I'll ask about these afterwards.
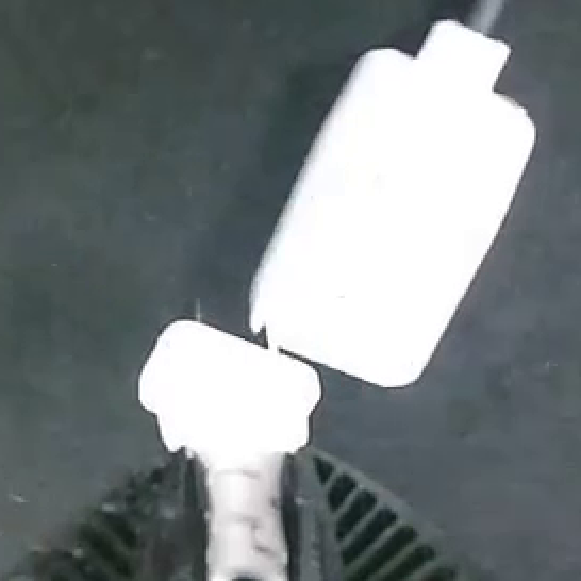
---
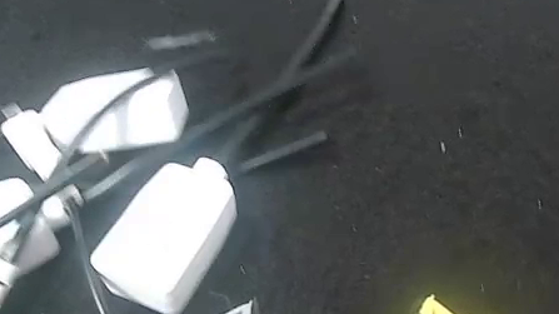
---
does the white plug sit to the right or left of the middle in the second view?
left

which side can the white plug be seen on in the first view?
right

